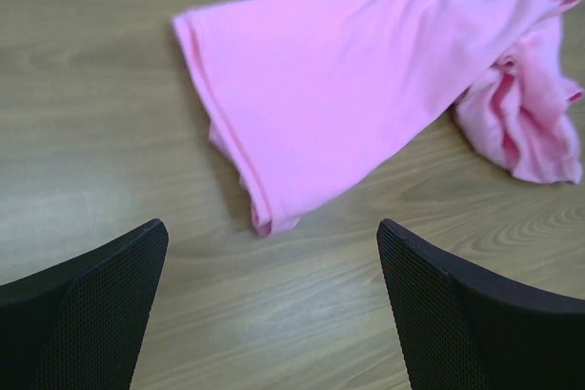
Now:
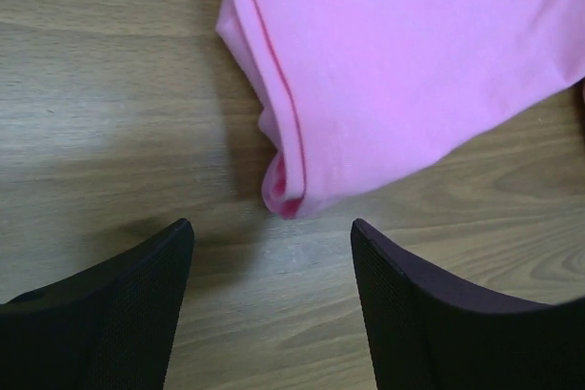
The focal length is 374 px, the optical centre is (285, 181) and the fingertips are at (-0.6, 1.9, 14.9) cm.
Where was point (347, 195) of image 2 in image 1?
[300, 214]
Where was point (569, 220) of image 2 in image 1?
[470, 214]
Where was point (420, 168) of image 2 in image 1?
[342, 191]
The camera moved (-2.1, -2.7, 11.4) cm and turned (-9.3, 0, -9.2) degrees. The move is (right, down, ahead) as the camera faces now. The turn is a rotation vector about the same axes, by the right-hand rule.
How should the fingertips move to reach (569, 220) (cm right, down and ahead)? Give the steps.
Match in image 1: (470, 214)
Lens distortion: small
With the camera's turn undone = (470, 214) rotated by (9.3, 0, 9.2) degrees = (466, 182)
Disparity in x = 466 − 569 = -103 px
Pixels from centre = 466 − 285 = 181 px
Depth = (focal length × move right − pixels from centre × move ahead) / disparity = (374 × (-2.1) − 181 × 11.4) / (-103) = (-785.4 − 2063.4) / (-103) = -2848.8 / (-103) = 27.7 cm
Right of the camera ≈ 21.3 cm
Down from the camera ≈ 2.9 cm
From the fingertips = (right, down, depth) − fingertips = (21.3, 2.9, 27.7) − (-0.6, 1.9, 14.9) = (21.9, 1.0, 12.8) cm
Between the fingers? no
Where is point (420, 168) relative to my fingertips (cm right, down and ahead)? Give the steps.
Match in image 1: (342, 191)
Lens distortion: small
With the camera's turn undone = (342, 191) rotated by (9.3, 0, 9.2) degrees = (345, 139)
Disparity in x = 345 − 420 = -75 px
Pixels from centre = 345 − 285 = 60 px
Depth = (focal length × move right − pixels from centre × move ahead) / disparity = (374 × (-2.1) − 60 × 11.4) / (-75) = (-785.4 − 684) / (-75) = -1469.4 / (-75) = 19.6 cm
Right of the camera = (x − centre x) × depth / focal length = (420 − 285) × 19.6 / 374 = 7.1 cm
Down from the camera = (y − centre y) × depth / focal length = (168 − 181) × 19.6 / 374 = -0.7 cm
From the fingertips = (right, down, depth) − fingertips = (7.1, -0.7, 19.6) − (-0.6, 1.9, 14.9) = (7.7, -2.6, 4.7) cm
Between the fingers? no
